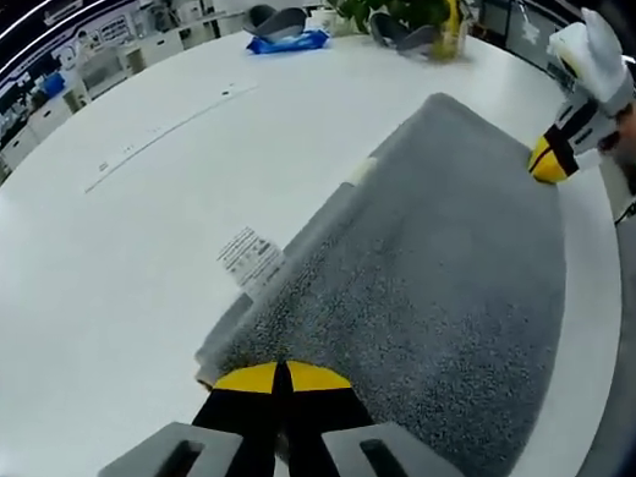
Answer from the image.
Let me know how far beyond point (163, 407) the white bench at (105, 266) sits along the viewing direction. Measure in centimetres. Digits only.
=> 5.4
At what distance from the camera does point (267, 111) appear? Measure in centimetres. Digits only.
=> 27.6
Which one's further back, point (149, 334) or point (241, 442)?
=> point (149, 334)
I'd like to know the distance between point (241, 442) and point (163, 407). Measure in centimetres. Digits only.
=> 9.3
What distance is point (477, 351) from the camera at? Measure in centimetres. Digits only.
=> 11.0
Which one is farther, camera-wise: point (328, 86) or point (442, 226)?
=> point (328, 86)
